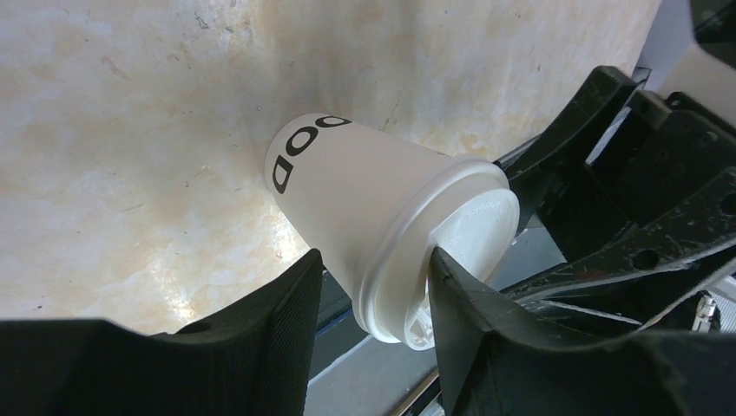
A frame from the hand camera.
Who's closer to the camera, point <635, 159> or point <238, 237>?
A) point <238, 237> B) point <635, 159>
B) point <635, 159>

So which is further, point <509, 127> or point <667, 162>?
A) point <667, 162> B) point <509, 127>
B) point <509, 127>

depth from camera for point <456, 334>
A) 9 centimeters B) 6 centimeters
A) 9 centimeters

